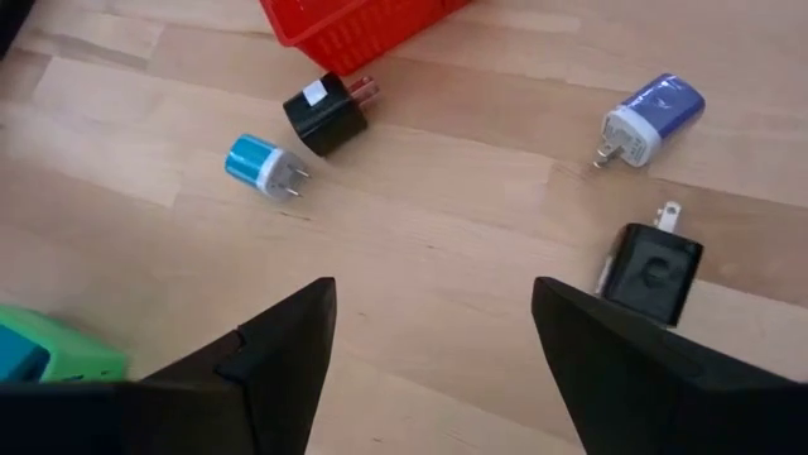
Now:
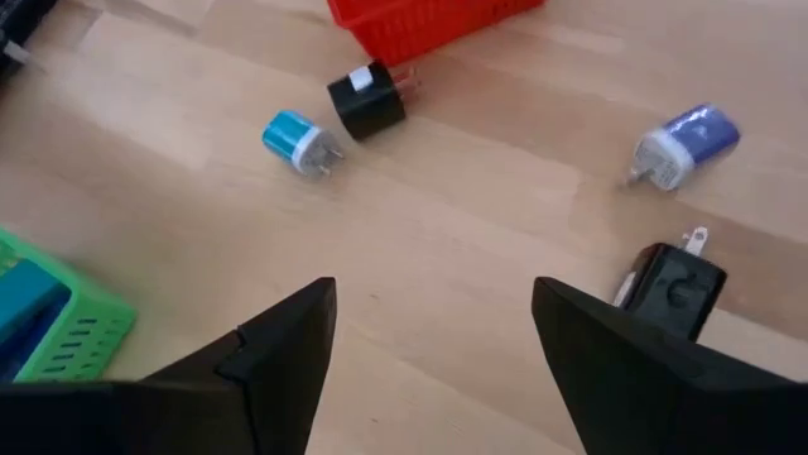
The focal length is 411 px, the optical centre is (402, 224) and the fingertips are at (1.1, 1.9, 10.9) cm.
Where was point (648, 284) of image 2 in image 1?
[623, 268]
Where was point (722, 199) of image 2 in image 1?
[696, 168]
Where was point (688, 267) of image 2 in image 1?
[662, 245]
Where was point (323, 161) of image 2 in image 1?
[290, 182]
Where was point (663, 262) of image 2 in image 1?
[635, 243]
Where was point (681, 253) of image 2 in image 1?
[653, 231]
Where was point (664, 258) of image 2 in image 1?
[636, 239]
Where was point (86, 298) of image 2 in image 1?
[68, 357]
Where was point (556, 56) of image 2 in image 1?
[512, 43]
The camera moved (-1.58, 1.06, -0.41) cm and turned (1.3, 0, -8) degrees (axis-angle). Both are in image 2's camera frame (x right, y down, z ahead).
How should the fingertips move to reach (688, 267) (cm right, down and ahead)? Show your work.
In image 1: (662, 245)
Lens distortion: small
Without the rotation = (662, 245) rotated by (-1.3, 0, 8) degrees = (657, 290)
Disparity in x = 657 - 688 = -31 px
Pixels from centre = 657 - 402 = 255 px
Depth = (focal length * move right - pixels from centre * move ahead) / disparity = (411 * (-1.58) - 255 * (-0.41)) / (-31) = (-649.38 - (-104.55)) / (-31) = -544.83 / (-31) = 17.6 cm
Right of the camera = (x - centre x) * depth / focal length = (688 - 402) * 17.6 / 411 = 12.2 cm
Down from the camera = (y - centre y) * depth / focal length = (267 - 224) * 17.6 / 411 = 1.8 cm
Offset = (right, down, depth) - fingertips = (12.2, 1.8, 17.6) - (1.1, 1.9, 10.9) = (11.1, -0.1, 6.7) cm
Between the fingers? no
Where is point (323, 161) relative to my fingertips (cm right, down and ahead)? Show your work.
In image 1: (290, 182)
Lens distortion: small
Without the rotation = (290, 182) rotated by (-1.3, 0, 8) degrees = (297, 176)
Disparity in x = 297 - 323 = -26 px
Pixels from centre = 297 - 402 = -105 px
Depth = (focal length * move right - pixels from centre * move ahead) / disparity = (411 * (-1.58) - (-105) * (-0.41)) / (-26) = (-649.38 - 43.05) / (-26) = -692.43 / (-26) = 26.6 cm
Right of the camera = (x - centre x) * depth / focal length = (323 - 402) * 26.6 / 411 = -5.1 cm
Down from the camera = (y - centre y) * depth / focal length = (161 - 224) * 26.6 / 411 = -4.1 cm
Offset = (right, down, depth) - fingertips = (-5.1, -4.1, 26.6) - (1.1, 1.9, 10.9) = (-6.2, -6.0, 15.7) cm
Between the fingers? no
